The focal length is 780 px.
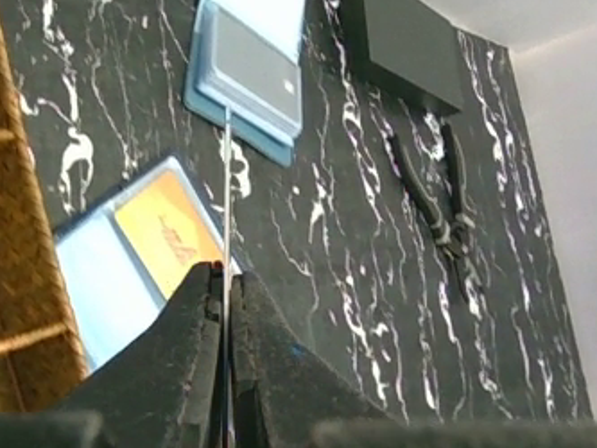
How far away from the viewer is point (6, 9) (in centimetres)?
39.9

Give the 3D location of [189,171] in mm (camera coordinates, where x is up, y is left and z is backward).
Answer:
(33, 70, -483)

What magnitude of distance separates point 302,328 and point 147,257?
14.9cm

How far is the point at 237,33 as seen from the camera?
531 mm

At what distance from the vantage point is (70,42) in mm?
429

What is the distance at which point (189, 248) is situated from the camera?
1.491 ft

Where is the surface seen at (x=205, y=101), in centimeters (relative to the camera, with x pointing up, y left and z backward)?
(8.0, 6.2, -50.1)

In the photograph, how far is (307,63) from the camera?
615mm

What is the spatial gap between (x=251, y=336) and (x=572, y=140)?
0.919 meters

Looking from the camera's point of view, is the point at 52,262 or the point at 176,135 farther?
the point at 176,135

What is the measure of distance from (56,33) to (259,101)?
0.498ft

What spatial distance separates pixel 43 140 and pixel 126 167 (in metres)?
0.055

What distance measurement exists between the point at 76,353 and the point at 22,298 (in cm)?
4.6

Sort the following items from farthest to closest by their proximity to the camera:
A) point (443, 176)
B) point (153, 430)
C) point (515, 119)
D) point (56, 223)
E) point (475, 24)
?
point (515, 119), point (475, 24), point (443, 176), point (56, 223), point (153, 430)

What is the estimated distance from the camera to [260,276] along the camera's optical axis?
1.688 ft

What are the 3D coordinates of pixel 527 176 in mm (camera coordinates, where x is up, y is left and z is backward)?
(56, -263, -921)

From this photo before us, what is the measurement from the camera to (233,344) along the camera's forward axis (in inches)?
4.23

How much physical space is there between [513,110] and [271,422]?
911 mm

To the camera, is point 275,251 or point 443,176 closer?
point 275,251

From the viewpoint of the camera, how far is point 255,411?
0.079 metres

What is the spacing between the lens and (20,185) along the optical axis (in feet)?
1.061

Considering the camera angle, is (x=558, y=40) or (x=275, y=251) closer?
(x=275, y=251)

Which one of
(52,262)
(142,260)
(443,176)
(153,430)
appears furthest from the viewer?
(443,176)
